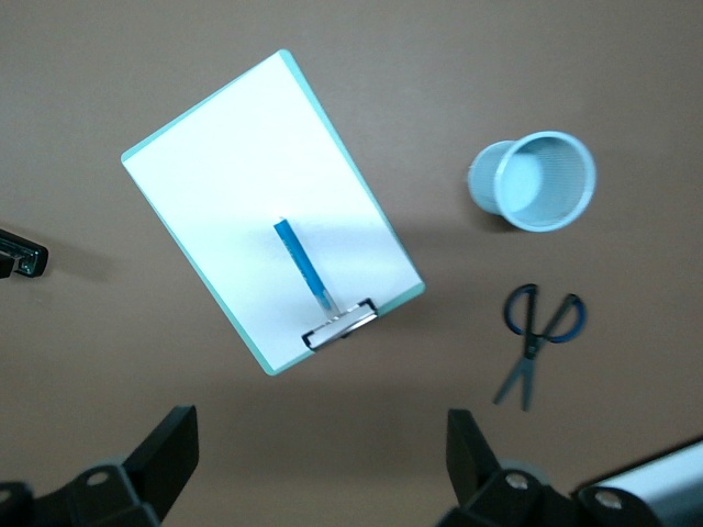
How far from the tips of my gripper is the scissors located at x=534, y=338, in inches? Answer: I estimate 16.5in.
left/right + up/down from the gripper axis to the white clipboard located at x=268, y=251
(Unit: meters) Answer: It's 0.085m to the left and 0.037m up.
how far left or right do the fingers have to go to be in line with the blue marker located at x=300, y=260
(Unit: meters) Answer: My estimate is 0.047m to the left.
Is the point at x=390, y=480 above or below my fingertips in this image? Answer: The point at x=390, y=480 appears below the fingertips in the image.
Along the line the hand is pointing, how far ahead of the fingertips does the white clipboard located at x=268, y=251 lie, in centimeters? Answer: I'd say 33.6cm.
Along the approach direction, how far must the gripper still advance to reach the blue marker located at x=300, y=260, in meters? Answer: 0.323m or so.
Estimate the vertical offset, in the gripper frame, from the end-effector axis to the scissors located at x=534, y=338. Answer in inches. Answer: Go 2.7in down.
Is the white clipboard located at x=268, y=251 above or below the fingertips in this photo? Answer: The white clipboard located at x=268, y=251 appears above the fingertips in the photo.
